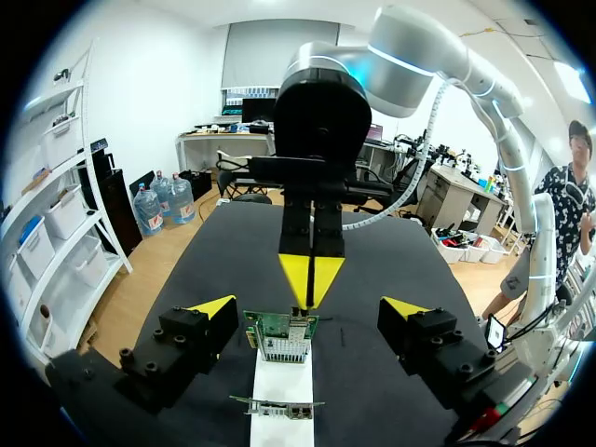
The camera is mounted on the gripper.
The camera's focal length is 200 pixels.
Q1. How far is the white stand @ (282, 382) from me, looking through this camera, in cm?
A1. 20.3 cm

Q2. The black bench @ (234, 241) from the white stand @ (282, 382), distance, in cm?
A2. 33.2 cm

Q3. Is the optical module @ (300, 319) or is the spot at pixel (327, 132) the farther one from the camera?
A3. the optical module @ (300, 319)

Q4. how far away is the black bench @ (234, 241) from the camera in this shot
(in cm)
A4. 44.7 cm

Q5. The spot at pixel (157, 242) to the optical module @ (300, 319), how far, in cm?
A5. 184.5 cm

